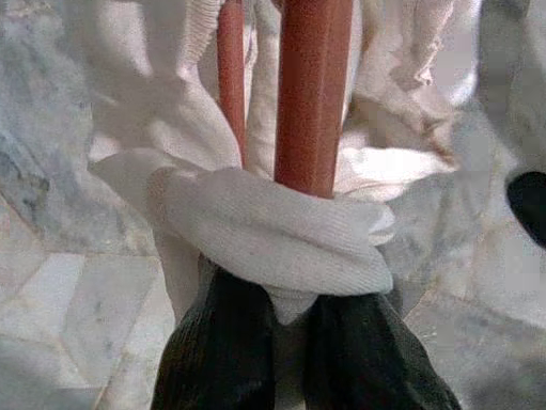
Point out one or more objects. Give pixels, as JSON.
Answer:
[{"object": "reddish-brown hanger", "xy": [312, 84]}]

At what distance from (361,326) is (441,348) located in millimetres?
643

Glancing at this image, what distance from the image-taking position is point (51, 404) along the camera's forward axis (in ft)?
2.373

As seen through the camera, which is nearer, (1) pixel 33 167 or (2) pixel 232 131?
(2) pixel 232 131

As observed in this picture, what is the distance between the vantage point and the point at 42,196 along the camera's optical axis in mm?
726

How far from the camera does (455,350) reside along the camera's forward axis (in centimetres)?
62.7

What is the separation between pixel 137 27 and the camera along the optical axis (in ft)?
0.416

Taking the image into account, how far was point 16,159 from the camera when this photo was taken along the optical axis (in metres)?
0.735

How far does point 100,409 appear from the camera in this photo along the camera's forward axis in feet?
2.321

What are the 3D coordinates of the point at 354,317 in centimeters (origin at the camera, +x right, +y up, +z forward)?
(1.2, -1.6, 6.2)

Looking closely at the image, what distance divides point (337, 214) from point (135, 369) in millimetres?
729

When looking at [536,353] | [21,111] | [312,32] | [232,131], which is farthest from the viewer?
[21,111]

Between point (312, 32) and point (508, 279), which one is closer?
point (312, 32)

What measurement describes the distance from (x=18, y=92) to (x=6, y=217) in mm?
219

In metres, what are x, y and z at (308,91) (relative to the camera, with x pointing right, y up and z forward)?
(0.005, 0.016, 0.063)

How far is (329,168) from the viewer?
0.220ft

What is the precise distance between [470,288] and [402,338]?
632 millimetres

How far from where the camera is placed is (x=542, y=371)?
2.009ft
